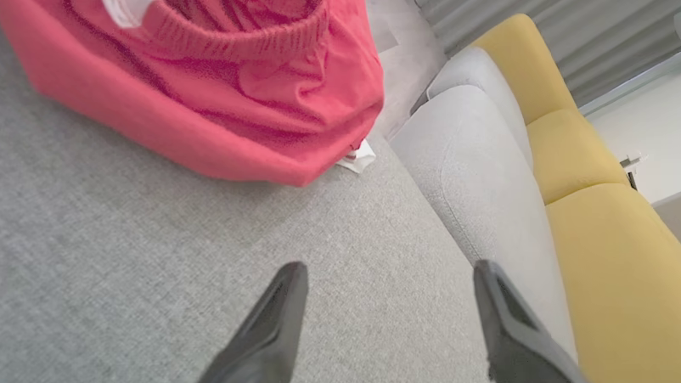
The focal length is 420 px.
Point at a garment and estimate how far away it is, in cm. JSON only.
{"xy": [118, 34], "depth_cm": 14.1}
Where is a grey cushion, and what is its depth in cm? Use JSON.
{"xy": [461, 157], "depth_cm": 76.4}
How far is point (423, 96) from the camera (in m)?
2.175
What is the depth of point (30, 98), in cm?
13.6
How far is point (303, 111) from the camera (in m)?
0.183
